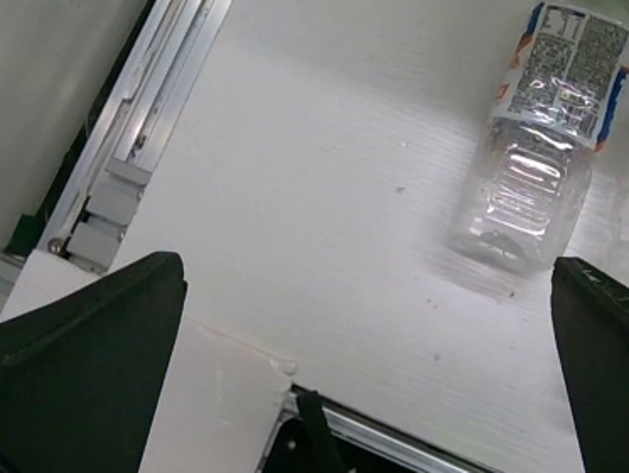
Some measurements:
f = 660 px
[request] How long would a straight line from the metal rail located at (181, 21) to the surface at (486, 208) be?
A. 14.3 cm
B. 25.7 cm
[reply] B
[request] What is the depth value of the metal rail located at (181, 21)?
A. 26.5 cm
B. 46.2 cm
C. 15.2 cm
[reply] B
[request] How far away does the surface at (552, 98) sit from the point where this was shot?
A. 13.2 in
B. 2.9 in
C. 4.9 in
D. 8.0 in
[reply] A
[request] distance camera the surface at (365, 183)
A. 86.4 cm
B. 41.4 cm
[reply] B
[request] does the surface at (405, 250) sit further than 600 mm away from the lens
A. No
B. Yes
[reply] A
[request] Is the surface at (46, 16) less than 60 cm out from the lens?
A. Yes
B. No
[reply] A
